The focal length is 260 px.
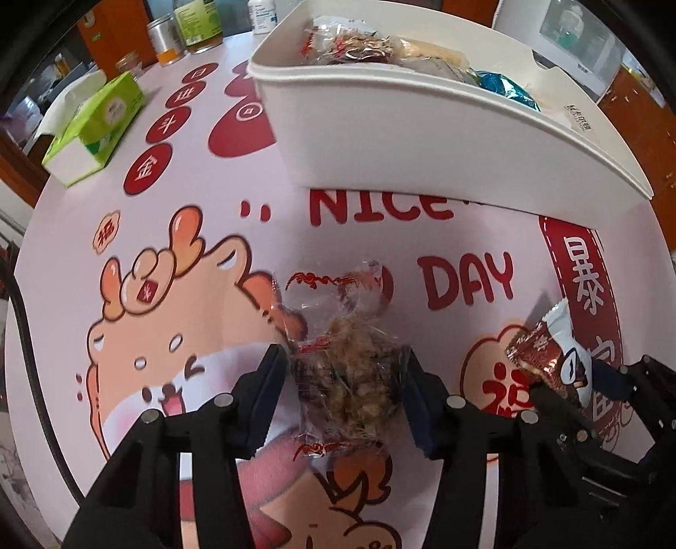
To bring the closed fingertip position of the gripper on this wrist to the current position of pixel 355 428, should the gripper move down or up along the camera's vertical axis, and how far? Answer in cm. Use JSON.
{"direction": "down", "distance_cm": 2.2}

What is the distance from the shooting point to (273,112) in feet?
0.313

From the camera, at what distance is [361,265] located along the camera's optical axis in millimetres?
141

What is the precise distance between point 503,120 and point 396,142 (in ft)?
0.180

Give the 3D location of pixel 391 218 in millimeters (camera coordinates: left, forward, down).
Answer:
(-33, 151, -41)

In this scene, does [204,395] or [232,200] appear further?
[232,200]

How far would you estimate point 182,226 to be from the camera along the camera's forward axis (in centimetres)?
14.9

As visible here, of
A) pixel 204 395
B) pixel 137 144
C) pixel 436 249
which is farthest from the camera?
pixel 137 144

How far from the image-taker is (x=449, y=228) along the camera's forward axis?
5.89 inches

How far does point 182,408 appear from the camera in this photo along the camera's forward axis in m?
0.115

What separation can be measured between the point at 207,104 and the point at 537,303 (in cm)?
34.1

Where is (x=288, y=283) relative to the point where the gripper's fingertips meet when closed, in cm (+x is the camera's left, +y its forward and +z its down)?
(2.5, 0.7, -3.6)

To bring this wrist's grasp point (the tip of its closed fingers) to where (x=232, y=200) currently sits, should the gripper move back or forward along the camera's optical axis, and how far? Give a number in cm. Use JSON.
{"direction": "forward", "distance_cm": 2.4}

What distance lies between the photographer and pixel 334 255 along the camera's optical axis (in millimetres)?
143

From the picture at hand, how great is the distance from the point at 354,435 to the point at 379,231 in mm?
109

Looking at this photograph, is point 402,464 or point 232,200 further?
point 232,200

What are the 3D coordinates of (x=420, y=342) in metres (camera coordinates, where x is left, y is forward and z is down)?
(-0.044, 0.129, 0.029)

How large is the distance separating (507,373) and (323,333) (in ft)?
0.366

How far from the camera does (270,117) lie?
0.332 feet

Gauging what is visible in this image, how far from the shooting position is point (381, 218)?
15.1 cm

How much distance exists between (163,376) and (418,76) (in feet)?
0.629

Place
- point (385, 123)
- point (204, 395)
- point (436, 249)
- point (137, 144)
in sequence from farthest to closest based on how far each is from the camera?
point (137, 144)
point (436, 249)
point (204, 395)
point (385, 123)

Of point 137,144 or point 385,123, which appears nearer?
point 385,123

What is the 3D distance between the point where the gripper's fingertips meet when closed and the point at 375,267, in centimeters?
5.1

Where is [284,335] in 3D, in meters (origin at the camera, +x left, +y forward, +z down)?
(0.026, 0.129, 0.025)

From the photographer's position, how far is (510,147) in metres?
0.097

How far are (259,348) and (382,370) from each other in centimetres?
6.5
